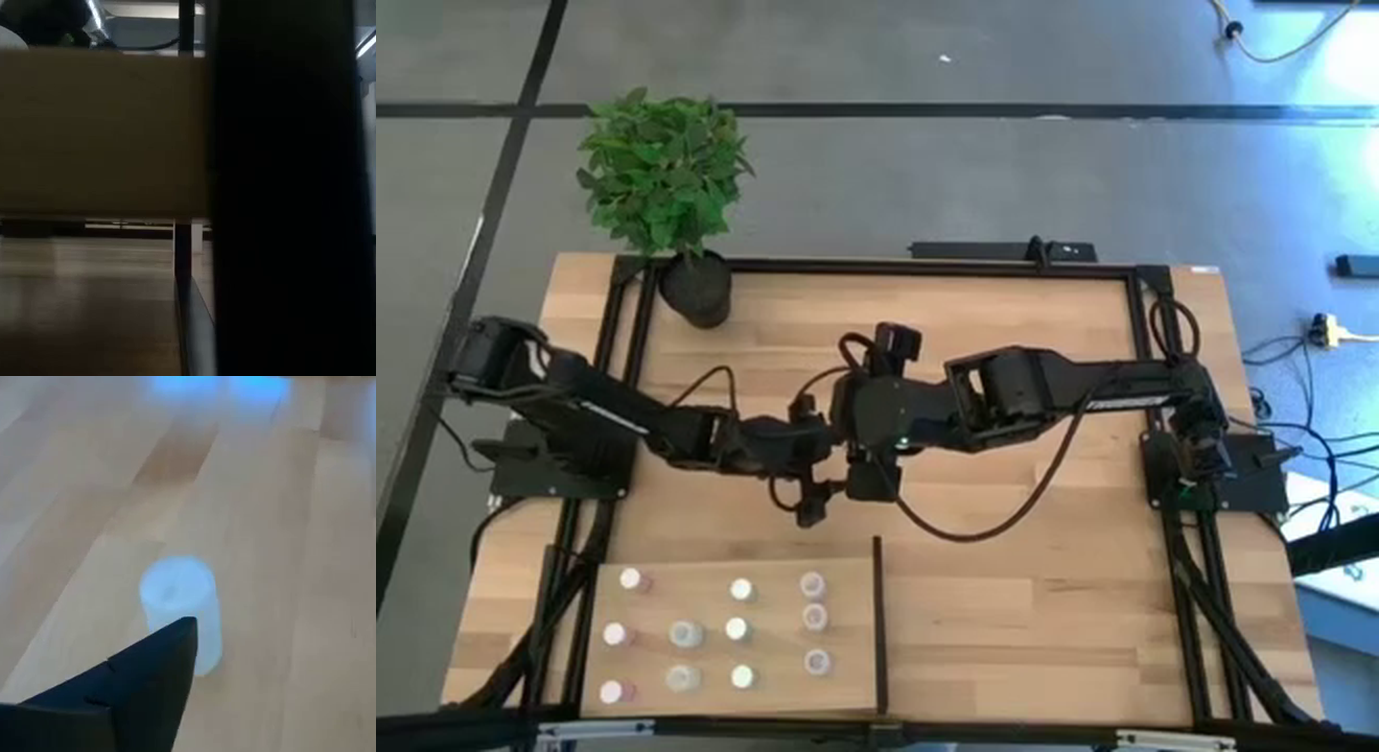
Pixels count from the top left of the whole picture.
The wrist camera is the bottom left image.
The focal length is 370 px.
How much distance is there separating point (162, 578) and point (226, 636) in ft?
0.222

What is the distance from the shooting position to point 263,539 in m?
0.254

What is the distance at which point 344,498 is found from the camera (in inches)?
10.77

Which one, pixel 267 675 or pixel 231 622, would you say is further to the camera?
pixel 231 622

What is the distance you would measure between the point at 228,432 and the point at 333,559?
6.93 inches

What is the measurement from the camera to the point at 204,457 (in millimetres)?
325

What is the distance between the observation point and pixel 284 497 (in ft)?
0.922

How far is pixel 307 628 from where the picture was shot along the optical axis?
0.669ft

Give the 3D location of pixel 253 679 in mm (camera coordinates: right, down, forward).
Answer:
(34, 60, 189)

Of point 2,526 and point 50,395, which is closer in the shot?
point 2,526

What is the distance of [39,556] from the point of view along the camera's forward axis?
26.5 centimetres

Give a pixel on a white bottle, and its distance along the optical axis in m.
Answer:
[179,584], 0.156 m

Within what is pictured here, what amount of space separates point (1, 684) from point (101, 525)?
11.9 cm

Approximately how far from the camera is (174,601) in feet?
0.501

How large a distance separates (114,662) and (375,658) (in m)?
0.161

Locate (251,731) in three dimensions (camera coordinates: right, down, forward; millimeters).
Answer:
(30, 80, 172)

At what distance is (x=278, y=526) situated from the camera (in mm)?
261

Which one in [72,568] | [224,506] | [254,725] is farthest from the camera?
[224,506]
